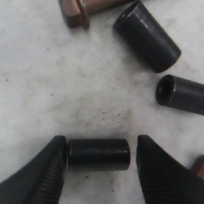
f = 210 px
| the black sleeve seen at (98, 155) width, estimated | 17 mm. |
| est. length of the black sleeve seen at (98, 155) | 35 mm. |
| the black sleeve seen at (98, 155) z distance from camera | 116 mm. |
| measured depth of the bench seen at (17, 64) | 108 mm. |
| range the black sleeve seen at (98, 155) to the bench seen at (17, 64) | 65 mm. |
